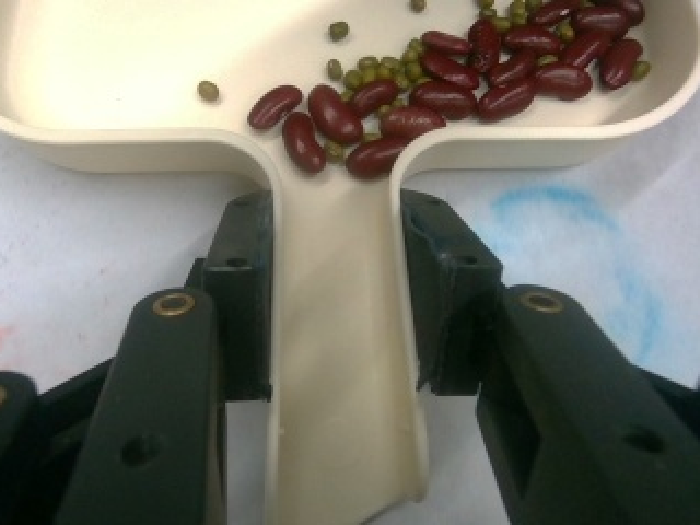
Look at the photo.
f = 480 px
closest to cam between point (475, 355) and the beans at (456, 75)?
point (475, 355)
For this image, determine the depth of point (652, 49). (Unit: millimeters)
122
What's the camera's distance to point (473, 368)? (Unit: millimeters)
75
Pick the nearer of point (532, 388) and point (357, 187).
point (532, 388)
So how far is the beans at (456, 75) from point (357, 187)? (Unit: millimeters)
36
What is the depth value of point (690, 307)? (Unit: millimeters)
116
